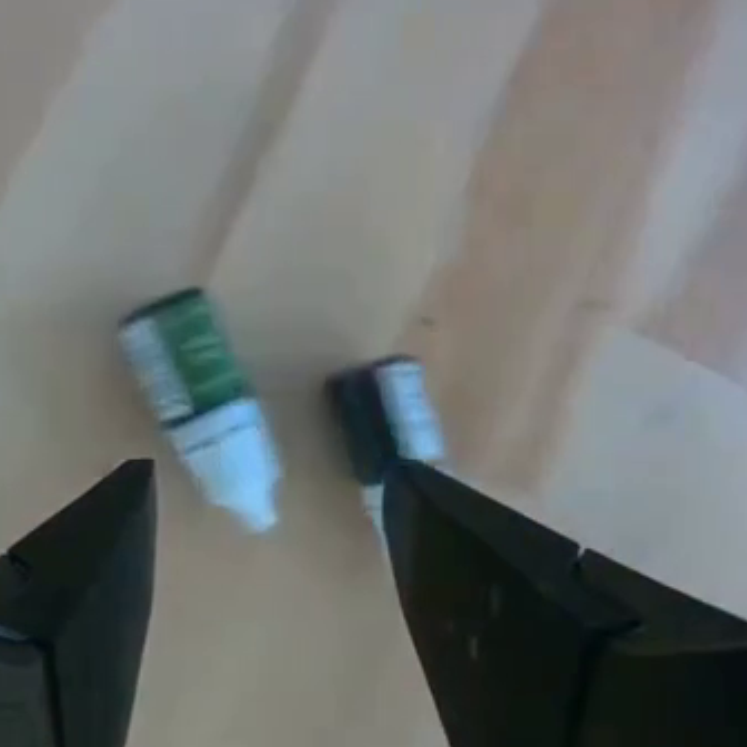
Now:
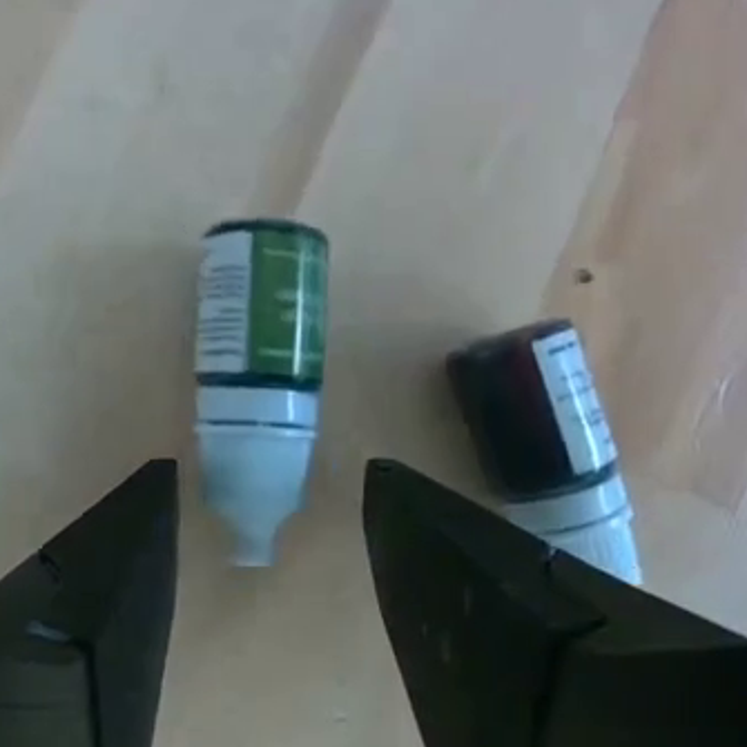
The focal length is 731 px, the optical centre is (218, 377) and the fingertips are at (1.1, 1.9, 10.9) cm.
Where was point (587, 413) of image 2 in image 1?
[421, 422]
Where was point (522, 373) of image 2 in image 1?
[376, 392]
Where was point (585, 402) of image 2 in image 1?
[419, 414]
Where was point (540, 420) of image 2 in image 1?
[388, 426]
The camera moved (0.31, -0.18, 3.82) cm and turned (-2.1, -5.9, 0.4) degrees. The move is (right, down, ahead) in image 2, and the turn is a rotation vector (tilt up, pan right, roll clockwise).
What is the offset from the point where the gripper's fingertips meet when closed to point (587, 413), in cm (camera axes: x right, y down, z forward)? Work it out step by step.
Same point in image 1: (421, 422)
Lens distortion: small
Without the rotation = (421, 422) rotated by (2.1, 5.9, -0.4) degrees = (505, 395)
Parallax in x = 505 - 587 = -82 px
Pixels from centre = 505 - 218 = 287 px
Depth = (focal length * move right - pixels from centre * move ahead) / parallax = (731 * 0.31 - 287 * 3.82) / (-82) = (226.61 - 1096.34) / (-82) = -869.73 / (-82) = 10.6 cm
Right of the camera = (x - centre x) * depth / focal length = (587 - 218) * 10.6 / 731 = 5.4 cm
Down from the camera = (y - centre y) * depth / focal length = (413 - 377) * 10.6 / 731 = 0.5 cm
Offset = (right, down, depth) - fingertips = (5.4, 0.5, 10.6) - (1.1, 1.9, 10.9) = (4.3, -1.4, -0.3) cm
Would closing now pinch that exact spot? maybe
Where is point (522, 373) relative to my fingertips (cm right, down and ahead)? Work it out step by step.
Same point in image 1: (376, 392)
Lens distortion: small
Without the rotation = (376, 392) rotated by (2.1, 5.9, -0.4) degrees = (457, 364)
Parallax in x = 457 - 522 = -65 px
Pixels from centre = 457 - 218 = 239 px
Depth = (focal length * move right - pixels from centre * move ahead) / parallax = (731 * 0.31 - 239 * 3.82) / (-65) = (226.61 - 912.98) / (-65) = -686.37 / (-65) = 10.6 cm
Right of the camera = (x - centre x) * depth / focal length = (522 - 218) * 10.6 / 731 = 4.4 cm
Down from the camera = (y - centre y) * depth / focal length = (373 - 377) * 10.6 / 731 = -0.1 cm
Offset = (right, down, depth) - fingertips = (4.4, -0.1, 10.6) - (1.1, 1.9, 10.9) = (3.3, -2.0, -0.3) cm
Would closing now pinch that exact spot? no
